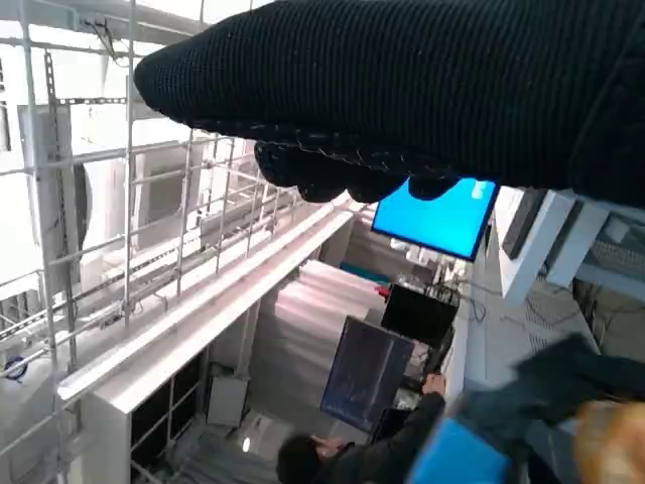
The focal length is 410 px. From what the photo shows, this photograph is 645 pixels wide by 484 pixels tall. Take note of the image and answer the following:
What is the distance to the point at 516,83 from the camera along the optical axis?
0.056 m

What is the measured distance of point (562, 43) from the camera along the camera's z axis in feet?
0.172

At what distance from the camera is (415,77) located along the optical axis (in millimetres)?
60

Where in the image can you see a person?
(343,453)

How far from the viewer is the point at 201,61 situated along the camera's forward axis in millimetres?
73

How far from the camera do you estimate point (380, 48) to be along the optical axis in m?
0.061

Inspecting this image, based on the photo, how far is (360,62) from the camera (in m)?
0.062

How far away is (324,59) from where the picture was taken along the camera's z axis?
0.064 meters

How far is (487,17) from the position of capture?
0.057 meters

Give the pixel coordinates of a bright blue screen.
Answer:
(437, 217)

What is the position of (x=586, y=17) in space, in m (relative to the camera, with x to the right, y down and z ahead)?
(0.033, -0.028, 0.051)

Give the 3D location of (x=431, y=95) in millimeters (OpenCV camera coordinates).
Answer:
(16, -22, 60)
